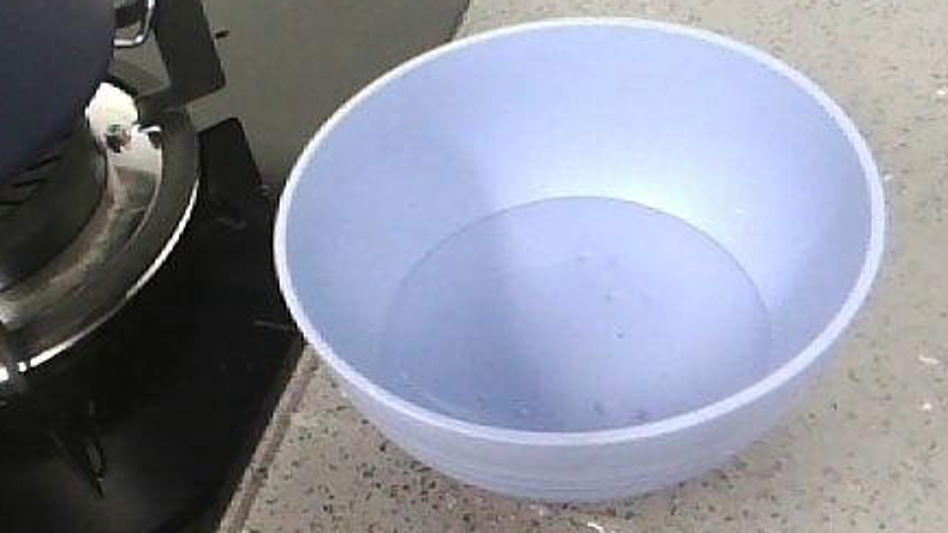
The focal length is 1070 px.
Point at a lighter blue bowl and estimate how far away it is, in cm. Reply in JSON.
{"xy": [579, 247], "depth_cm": 33.8}
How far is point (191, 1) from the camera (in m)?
0.379
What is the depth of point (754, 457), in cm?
29.4
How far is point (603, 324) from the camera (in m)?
0.321
